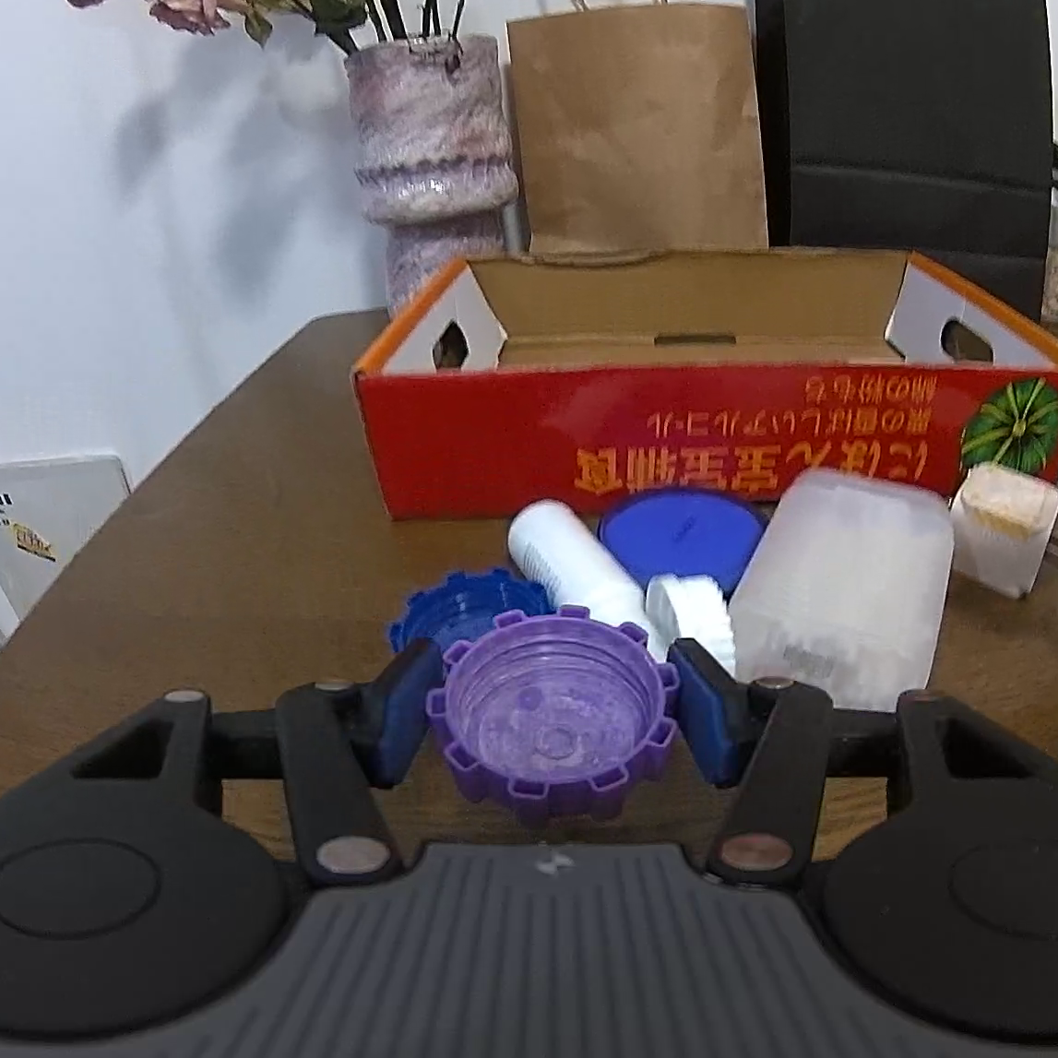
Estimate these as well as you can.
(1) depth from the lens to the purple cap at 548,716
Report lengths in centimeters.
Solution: Approx. 13.8 cm
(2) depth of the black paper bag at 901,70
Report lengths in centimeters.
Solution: Approx. 42.3 cm
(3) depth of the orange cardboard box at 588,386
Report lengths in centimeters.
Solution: Approx. 26.4 cm
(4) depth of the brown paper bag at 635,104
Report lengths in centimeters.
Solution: Approx. 50.0 cm
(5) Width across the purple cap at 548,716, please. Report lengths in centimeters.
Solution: Approx. 4.6 cm
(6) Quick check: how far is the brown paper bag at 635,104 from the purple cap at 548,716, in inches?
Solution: Approx. 20.3 in
